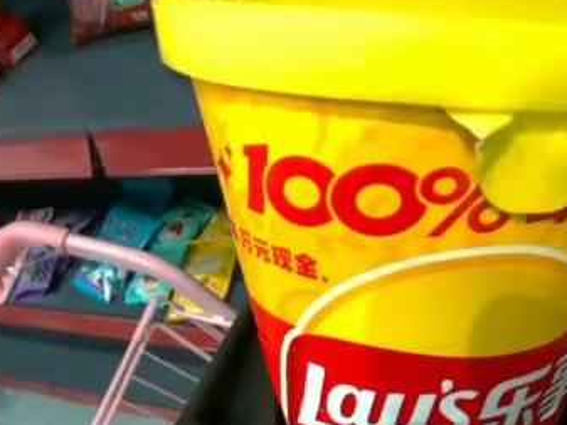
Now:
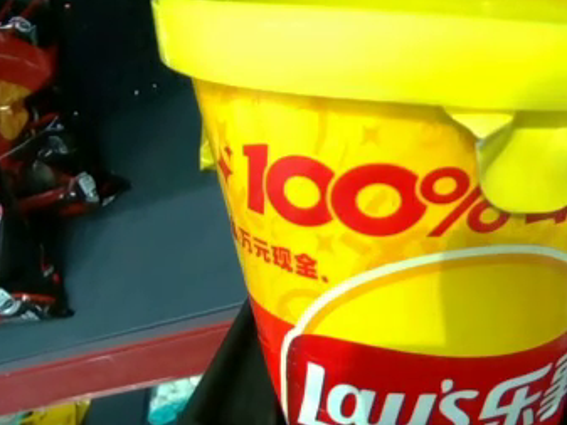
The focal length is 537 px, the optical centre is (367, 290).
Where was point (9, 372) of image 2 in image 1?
hidden
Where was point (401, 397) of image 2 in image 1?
moved
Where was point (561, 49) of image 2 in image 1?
on the gripper
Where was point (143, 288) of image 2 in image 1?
hidden
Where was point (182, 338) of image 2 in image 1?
hidden
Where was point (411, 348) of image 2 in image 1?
moved
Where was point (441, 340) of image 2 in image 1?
moved
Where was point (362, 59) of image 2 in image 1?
moved
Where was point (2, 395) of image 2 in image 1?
hidden
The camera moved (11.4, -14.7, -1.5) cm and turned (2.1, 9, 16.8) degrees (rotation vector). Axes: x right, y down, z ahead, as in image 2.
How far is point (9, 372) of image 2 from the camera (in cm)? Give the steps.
Same point in image 1: hidden, so can't triangulate
Depth by eye ≈ 40.6 cm
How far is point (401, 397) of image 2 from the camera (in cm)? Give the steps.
Same point in image 1: it moved, so can't triangulate
Depth by eye ≈ 6.7 cm
